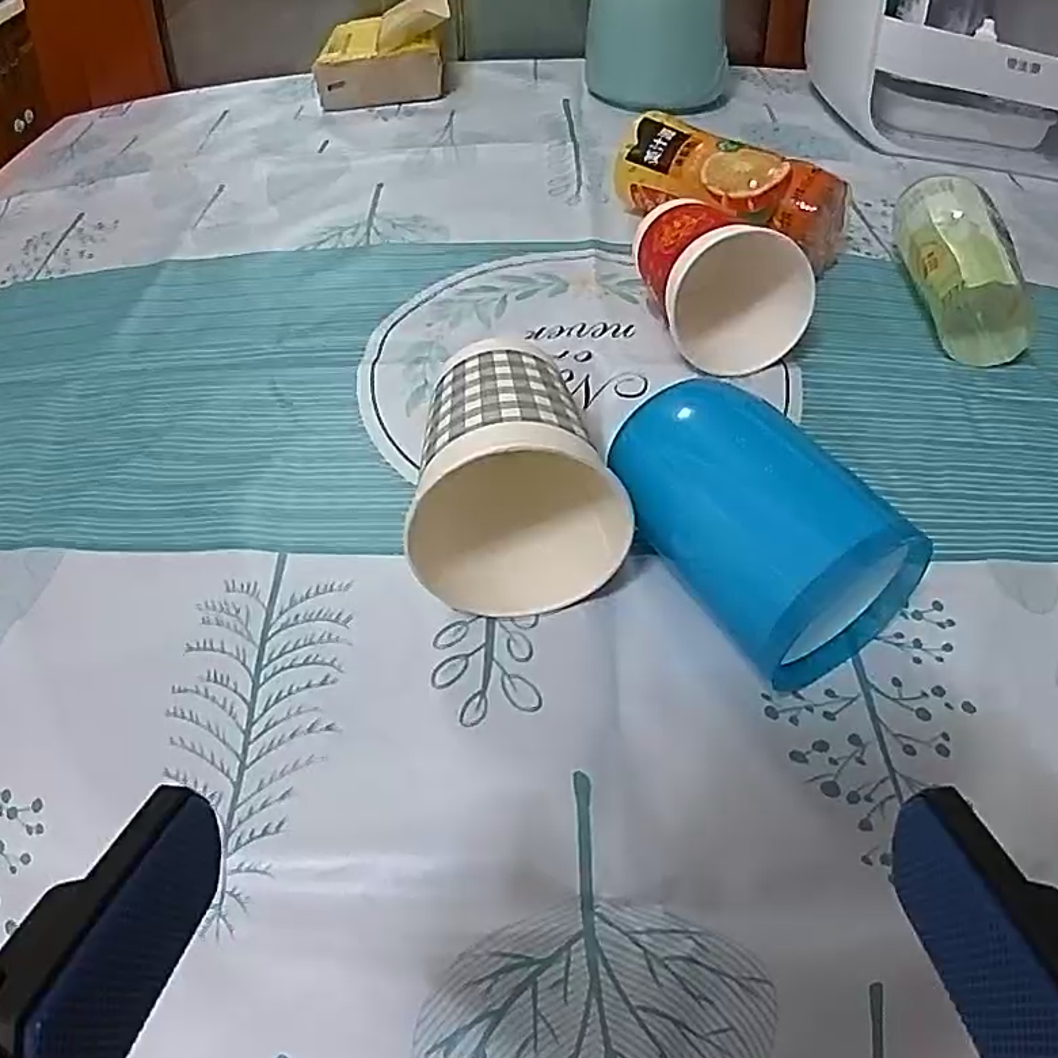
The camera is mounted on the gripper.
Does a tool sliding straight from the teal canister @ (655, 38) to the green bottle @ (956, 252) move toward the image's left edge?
No.
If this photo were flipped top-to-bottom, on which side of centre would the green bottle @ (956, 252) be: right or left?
Right.
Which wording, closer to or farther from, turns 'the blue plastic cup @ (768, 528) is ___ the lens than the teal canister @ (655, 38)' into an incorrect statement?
Farther from.
